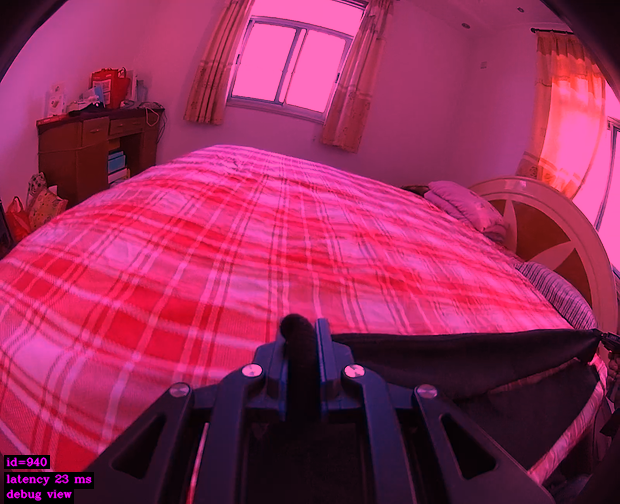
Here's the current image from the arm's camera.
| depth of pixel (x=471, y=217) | 1104 millimetres. |
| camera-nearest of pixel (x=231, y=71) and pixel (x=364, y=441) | Pixel (x=364, y=441). |
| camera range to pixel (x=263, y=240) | 361 millimetres. |
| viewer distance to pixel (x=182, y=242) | 281 millimetres. |
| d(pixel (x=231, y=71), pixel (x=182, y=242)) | 2123 millimetres. |
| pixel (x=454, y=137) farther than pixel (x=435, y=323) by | 1489 millimetres. |
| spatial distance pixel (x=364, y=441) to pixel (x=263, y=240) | 332 millimetres. |
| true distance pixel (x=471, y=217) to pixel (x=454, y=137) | 1342 millimetres. |
